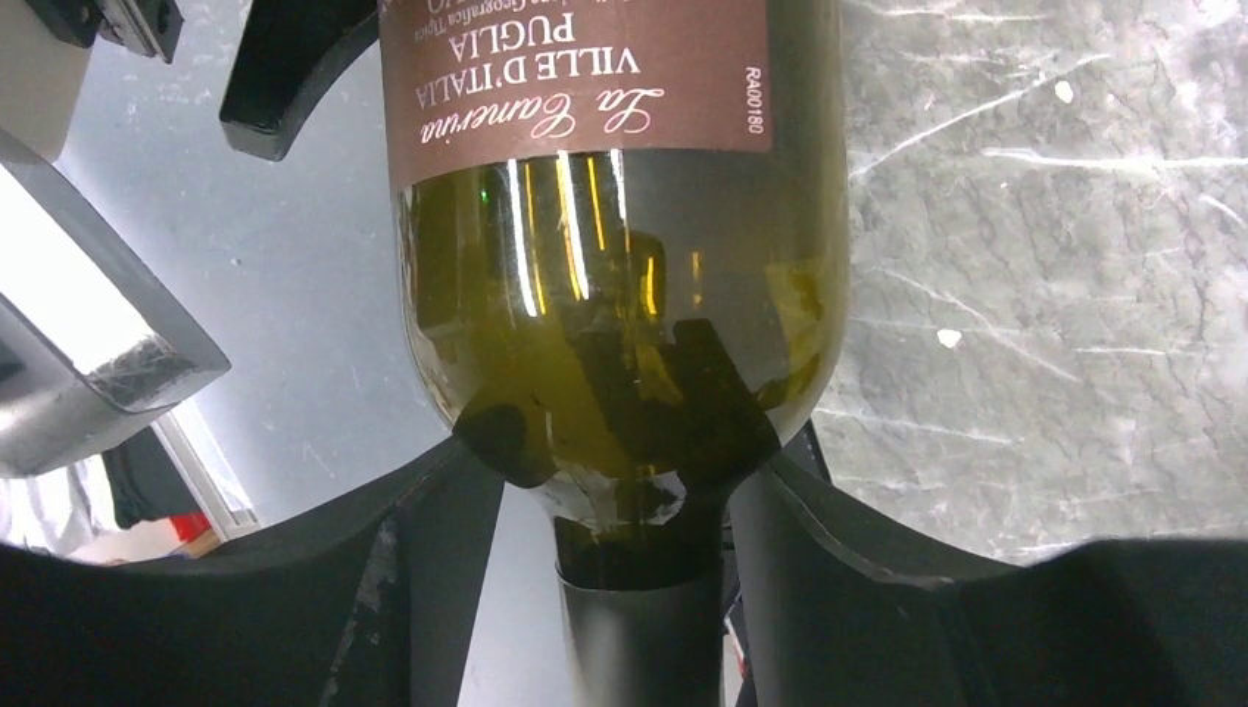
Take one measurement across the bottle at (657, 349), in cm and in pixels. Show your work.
True span ≈ 6.8 cm
Opposite edges: (414, 357), (839, 344)
Apparent span = √((839 - 414)² + (357 - 344)²) = 425 px
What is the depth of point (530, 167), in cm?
8.3
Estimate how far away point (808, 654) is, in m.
0.075
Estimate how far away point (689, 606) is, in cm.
10.7
